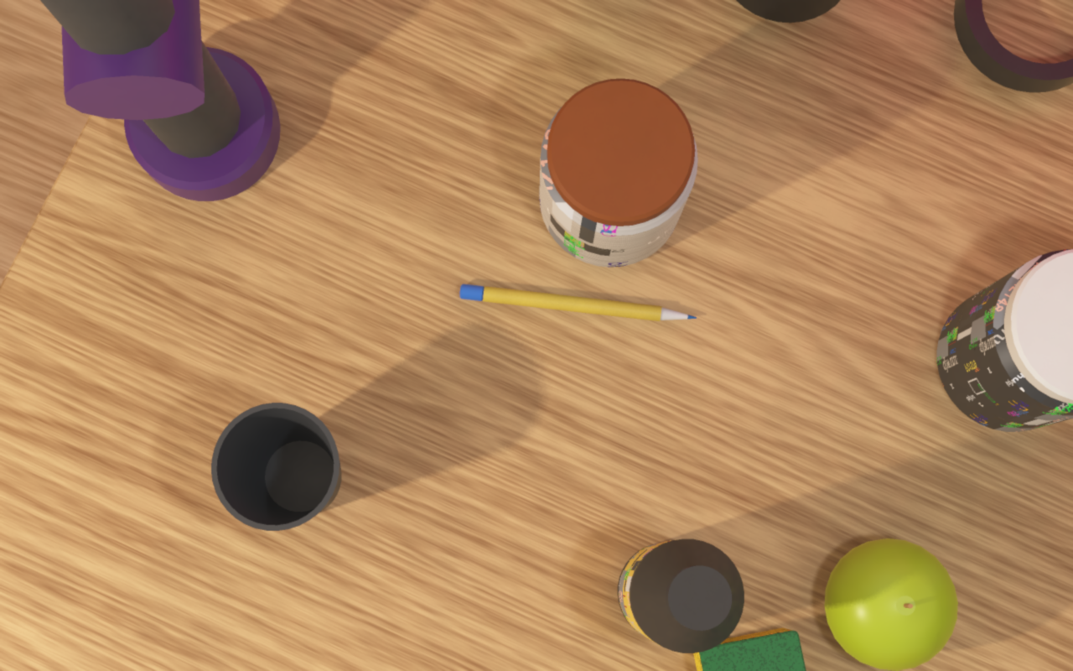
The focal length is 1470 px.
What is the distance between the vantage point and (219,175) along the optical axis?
2.837 ft

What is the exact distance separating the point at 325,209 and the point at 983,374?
396 millimetres

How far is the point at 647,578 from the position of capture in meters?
0.733

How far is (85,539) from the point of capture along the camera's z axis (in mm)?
866

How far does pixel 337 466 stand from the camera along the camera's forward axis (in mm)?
783

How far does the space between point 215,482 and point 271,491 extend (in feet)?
0.289

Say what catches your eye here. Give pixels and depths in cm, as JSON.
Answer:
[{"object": "pen", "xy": [569, 303], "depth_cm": 88.0}, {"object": "cup", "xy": [276, 466], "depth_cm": 86.9}]

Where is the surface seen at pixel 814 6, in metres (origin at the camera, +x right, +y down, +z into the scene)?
(0.169, -0.200, 0.895)

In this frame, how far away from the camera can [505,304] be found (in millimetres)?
885

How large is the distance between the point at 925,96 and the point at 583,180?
257mm

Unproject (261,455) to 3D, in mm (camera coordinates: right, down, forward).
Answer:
(-159, 70, 854)

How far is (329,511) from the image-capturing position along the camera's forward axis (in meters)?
0.870

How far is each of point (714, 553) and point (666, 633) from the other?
0.154 feet

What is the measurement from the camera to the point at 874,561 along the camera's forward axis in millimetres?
810

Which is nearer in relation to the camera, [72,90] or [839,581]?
[72,90]

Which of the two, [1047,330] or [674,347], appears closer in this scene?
[1047,330]

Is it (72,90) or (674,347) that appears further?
(674,347)

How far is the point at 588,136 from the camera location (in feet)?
2.592
